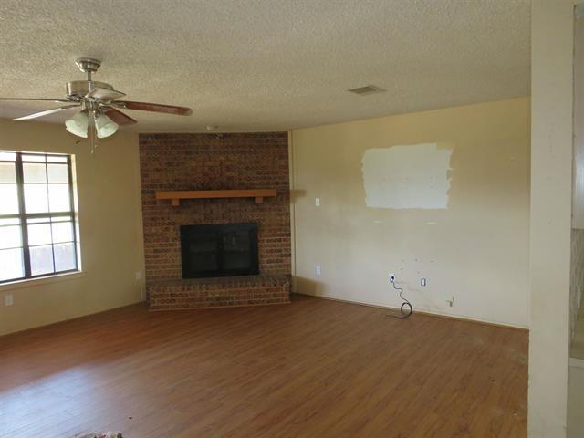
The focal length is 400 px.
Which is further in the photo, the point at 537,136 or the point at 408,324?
the point at 408,324

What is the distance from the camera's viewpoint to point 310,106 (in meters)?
4.13

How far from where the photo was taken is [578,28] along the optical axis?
1.82 meters

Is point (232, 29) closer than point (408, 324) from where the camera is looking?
Yes

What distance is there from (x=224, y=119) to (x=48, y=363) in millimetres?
3050

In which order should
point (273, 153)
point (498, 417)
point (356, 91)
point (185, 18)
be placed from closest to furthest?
1. point (185, 18)
2. point (498, 417)
3. point (356, 91)
4. point (273, 153)

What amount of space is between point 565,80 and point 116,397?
3.36 meters

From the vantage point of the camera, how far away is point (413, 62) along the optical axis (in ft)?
9.14

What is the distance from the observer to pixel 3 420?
271 cm

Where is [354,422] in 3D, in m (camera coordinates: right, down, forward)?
(0.40, 1.31, 2.57)

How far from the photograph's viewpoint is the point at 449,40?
2402 mm

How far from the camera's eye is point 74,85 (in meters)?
2.37

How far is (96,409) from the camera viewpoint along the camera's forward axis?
283cm

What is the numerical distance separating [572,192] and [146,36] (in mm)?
2237

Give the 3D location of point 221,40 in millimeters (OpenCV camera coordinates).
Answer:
(-406, -1025, 2295)

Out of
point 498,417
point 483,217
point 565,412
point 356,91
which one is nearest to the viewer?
point 565,412

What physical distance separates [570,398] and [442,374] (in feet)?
5.23

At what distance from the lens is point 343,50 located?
98.7 inches

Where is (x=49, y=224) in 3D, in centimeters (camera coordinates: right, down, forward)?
(-294, 6, 484)

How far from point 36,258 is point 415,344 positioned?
14.3 ft

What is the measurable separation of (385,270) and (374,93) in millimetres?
2289

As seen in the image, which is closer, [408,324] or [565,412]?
[565,412]

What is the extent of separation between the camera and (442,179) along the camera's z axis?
4508mm
